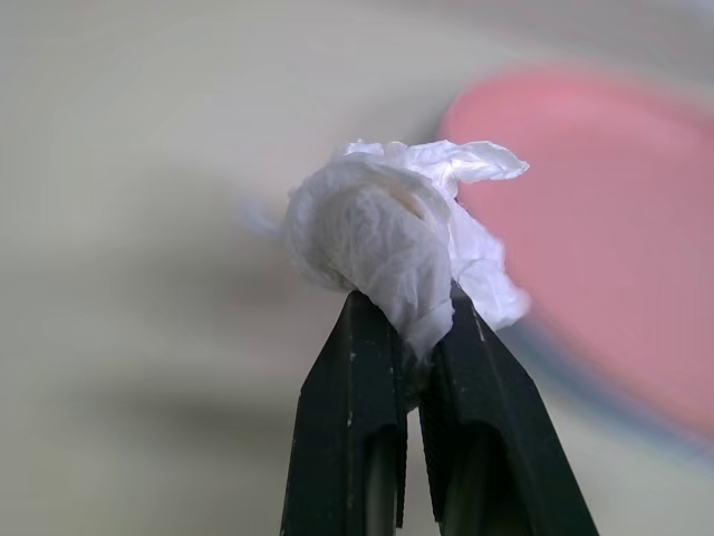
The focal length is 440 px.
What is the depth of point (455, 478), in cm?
6.4
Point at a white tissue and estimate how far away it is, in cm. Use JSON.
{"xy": [377, 226], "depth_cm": 7.7}
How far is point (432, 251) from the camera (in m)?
0.072
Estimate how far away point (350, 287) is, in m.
0.087
